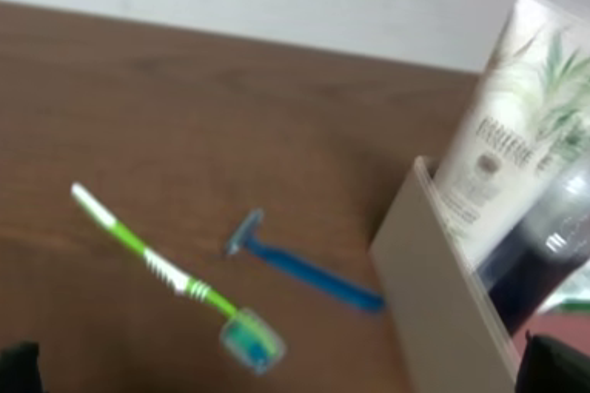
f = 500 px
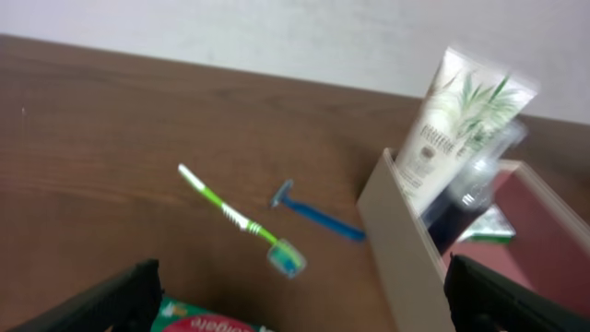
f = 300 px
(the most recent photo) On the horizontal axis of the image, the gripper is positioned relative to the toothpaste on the left.
